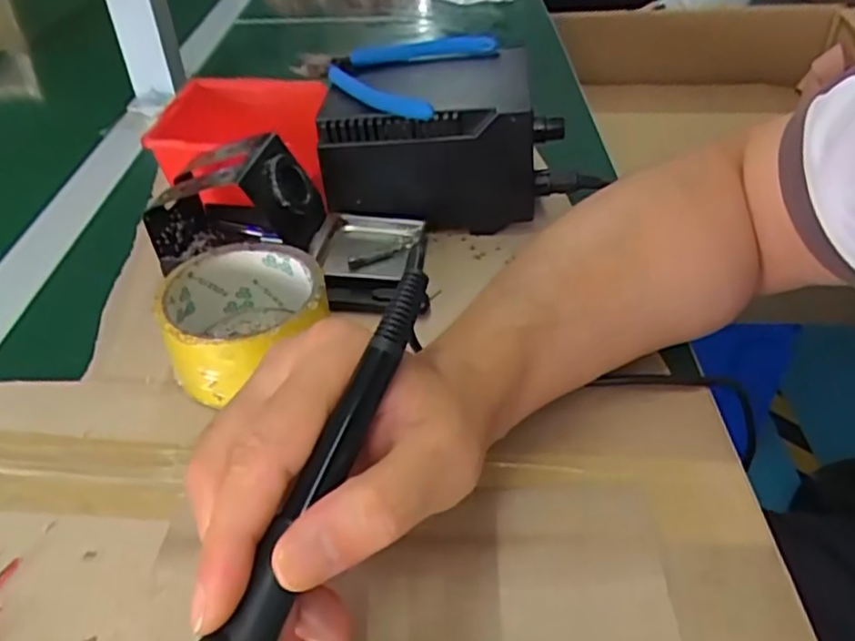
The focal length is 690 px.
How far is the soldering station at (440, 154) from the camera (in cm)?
48.9
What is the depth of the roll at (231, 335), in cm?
36.6
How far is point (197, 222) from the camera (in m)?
0.405
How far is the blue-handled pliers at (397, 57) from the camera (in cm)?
47.5
